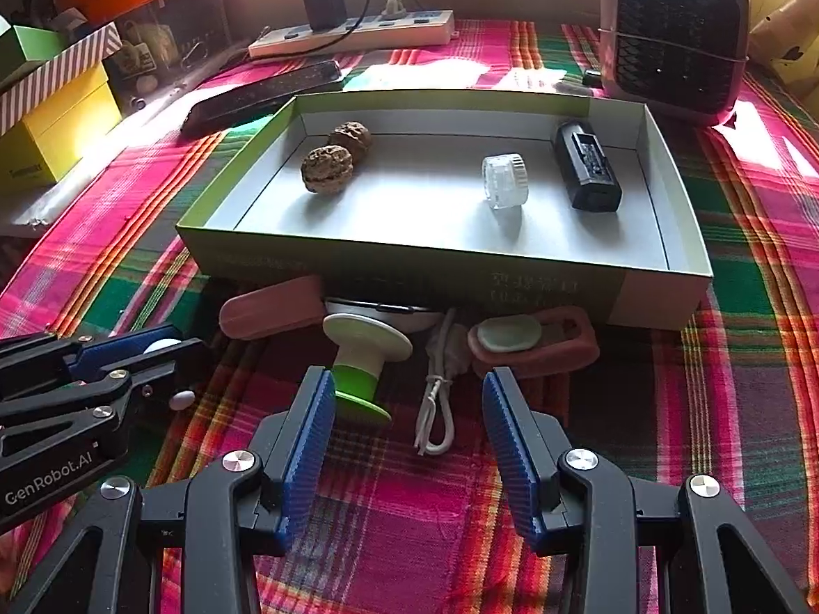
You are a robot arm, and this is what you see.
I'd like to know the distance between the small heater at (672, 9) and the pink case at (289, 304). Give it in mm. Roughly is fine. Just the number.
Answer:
309
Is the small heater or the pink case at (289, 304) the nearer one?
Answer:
pink case
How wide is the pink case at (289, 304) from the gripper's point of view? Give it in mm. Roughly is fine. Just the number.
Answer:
19
